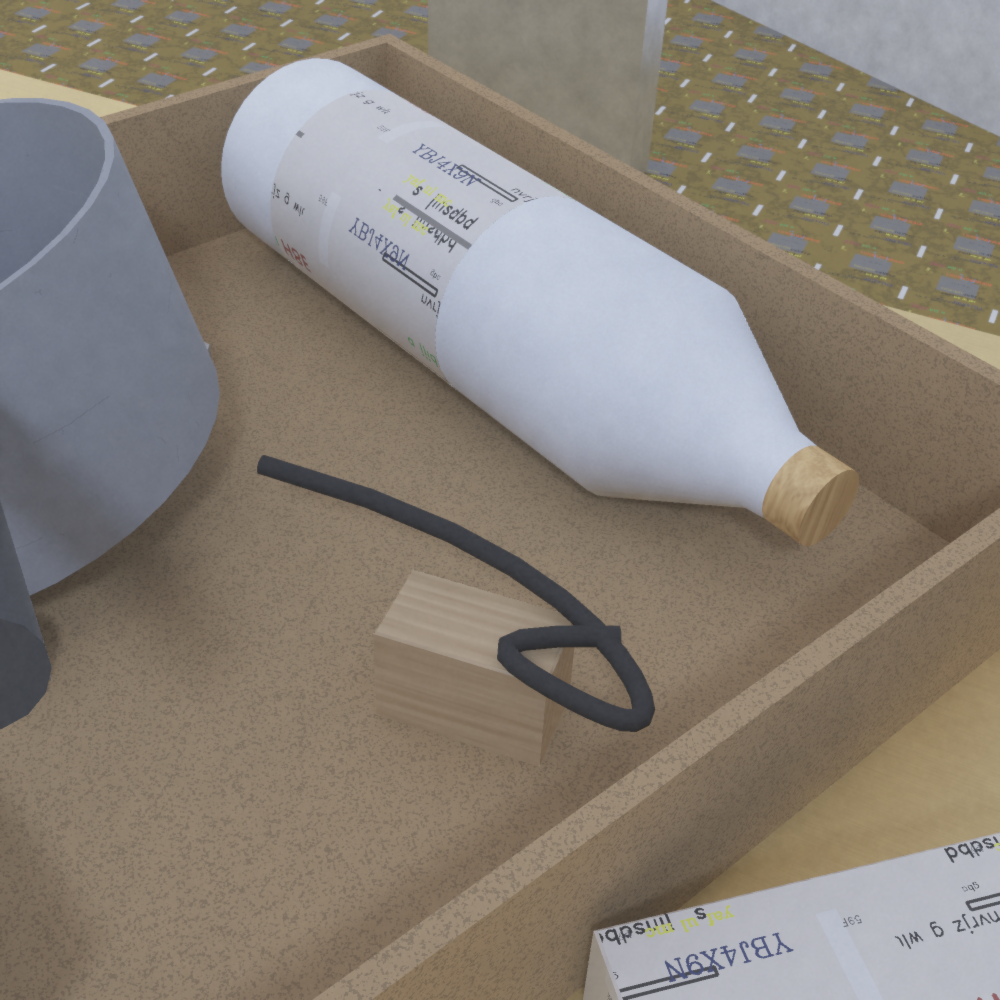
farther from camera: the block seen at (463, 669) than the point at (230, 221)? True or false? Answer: false
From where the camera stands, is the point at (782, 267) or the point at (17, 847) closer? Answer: the point at (17, 847)
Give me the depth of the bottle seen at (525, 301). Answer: ~46.6 cm
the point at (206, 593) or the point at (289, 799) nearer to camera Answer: the point at (289, 799)
